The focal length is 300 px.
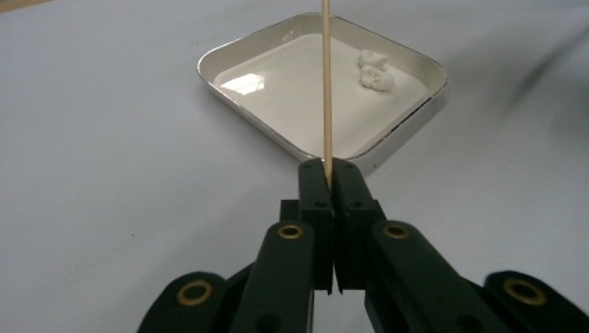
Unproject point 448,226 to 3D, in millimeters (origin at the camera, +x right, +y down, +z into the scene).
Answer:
(84, 33, 165)

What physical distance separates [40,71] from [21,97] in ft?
0.116

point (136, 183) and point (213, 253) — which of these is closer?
point (213, 253)

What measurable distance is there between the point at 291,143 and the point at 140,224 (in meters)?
0.092

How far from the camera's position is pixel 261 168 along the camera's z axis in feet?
0.610

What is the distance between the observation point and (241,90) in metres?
0.233

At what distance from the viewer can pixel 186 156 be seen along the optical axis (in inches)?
7.49

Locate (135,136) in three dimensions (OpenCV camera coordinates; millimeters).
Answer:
(-106, -20, 199)

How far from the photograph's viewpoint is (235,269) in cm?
14.5

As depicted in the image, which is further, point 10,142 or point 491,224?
point 10,142

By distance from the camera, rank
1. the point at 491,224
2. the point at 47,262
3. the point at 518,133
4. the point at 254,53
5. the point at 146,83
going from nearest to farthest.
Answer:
the point at 47,262 < the point at 491,224 < the point at 518,133 < the point at 146,83 < the point at 254,53

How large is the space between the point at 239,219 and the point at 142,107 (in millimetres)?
122

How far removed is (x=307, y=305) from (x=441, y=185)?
159 mm

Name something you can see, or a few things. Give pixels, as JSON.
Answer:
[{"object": "thin wooden skewer", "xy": [327, 83]}]

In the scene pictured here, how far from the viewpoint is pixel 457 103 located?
0.236 metres

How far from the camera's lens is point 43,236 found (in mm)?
152

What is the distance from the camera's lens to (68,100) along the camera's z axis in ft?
0.725

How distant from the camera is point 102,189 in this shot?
0.172 m
